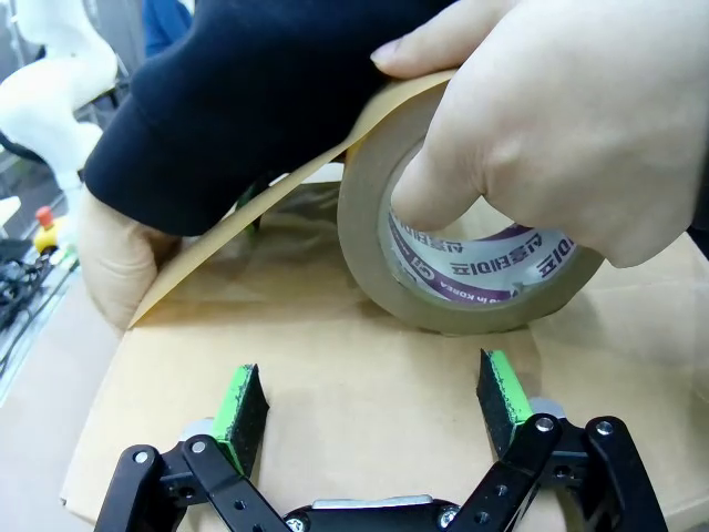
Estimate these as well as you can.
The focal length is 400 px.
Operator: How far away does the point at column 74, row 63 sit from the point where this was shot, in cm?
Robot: 47.2 cm.
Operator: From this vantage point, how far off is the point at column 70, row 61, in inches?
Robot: 18.3 in.
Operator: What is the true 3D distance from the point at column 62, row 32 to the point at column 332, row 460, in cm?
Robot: 70.3 cm.
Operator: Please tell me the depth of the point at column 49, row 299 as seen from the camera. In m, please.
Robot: 0.572 m.
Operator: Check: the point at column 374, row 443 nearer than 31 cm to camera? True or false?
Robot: True.
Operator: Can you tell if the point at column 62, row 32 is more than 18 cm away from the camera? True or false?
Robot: True.
